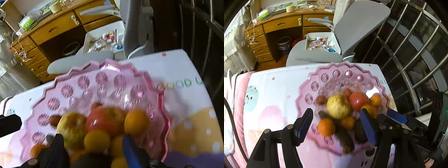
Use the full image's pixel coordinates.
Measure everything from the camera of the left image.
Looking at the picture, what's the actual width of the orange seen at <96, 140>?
1.4 inches

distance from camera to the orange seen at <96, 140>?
6.2 inches

